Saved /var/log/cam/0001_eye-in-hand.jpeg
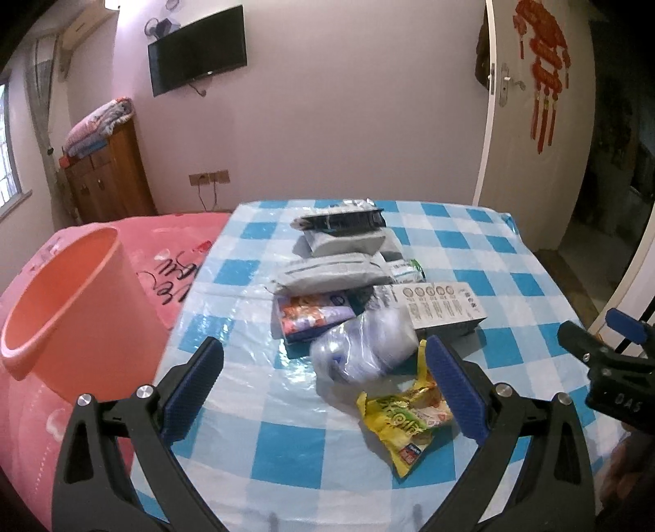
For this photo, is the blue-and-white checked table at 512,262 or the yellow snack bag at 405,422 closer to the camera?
the yellow snack bag
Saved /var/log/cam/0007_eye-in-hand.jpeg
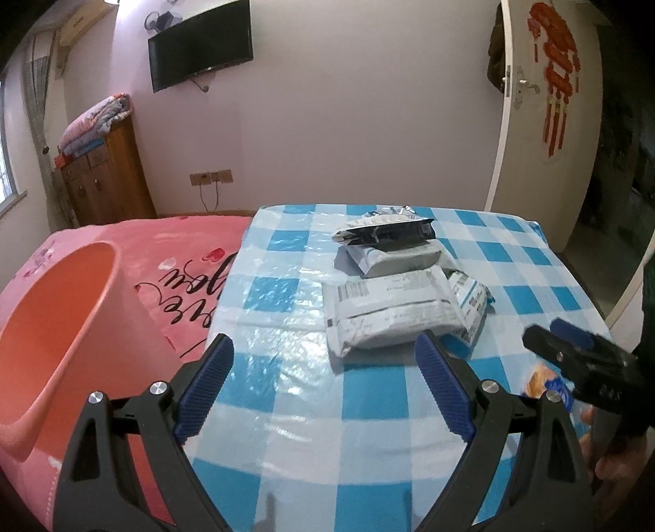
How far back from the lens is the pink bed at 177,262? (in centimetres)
52.4 cm
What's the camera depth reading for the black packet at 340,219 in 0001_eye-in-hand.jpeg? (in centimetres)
37.2 cm
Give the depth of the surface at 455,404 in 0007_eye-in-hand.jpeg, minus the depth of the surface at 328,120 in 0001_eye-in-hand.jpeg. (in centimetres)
-118.0 cm
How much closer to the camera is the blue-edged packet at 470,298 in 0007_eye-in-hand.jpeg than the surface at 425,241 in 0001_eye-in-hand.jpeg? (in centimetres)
15.9 cm
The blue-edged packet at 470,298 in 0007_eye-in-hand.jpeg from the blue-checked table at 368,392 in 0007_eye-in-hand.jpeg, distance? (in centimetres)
14.8 cm
